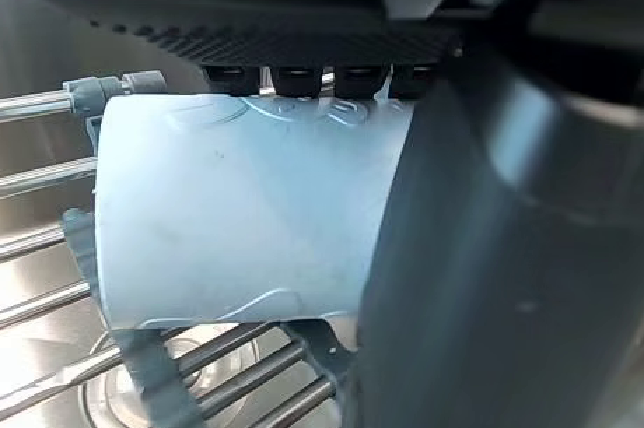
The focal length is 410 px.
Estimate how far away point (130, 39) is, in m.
0.292
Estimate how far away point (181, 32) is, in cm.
6.4
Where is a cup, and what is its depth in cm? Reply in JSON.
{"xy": [242, 213], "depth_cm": 7.9}
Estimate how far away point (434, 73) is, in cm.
6.3
